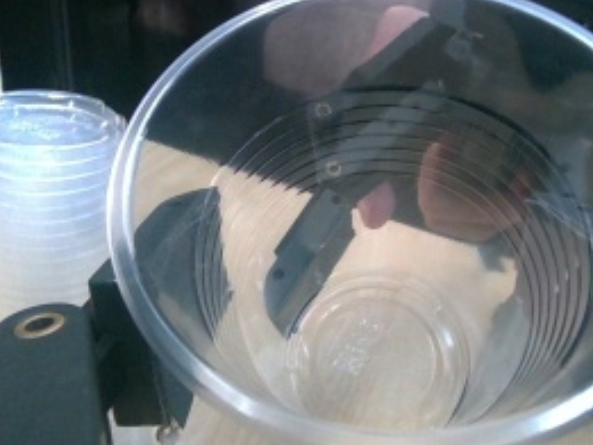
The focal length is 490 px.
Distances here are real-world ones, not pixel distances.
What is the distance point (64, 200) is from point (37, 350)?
105 millimetres

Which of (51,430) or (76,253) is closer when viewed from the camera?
(51,430)

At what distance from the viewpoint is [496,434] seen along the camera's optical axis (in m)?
0.059

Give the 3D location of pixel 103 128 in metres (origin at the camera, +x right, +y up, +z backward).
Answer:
(-0.065, 0.032, -0.170)

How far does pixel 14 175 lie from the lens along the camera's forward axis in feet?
0.509

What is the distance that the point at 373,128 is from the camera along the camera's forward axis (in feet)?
0.394

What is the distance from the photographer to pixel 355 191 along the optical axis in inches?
5.11

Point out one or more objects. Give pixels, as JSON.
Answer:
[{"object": "clear plastic cup", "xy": [403, 219]}]

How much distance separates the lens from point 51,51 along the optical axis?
52.28 inches

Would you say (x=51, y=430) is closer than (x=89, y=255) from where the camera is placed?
Yes

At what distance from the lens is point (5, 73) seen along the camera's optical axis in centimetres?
131.1

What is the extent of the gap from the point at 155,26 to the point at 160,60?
9.6 cm

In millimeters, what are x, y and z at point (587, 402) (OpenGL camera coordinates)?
(36, -22, -59)

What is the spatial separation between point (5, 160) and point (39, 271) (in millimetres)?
39

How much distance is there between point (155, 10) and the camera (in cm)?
140.7

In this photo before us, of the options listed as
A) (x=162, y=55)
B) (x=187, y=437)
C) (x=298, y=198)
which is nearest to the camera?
(x=298, y=198)

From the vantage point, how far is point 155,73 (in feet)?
4.946

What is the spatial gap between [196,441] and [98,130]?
189mm
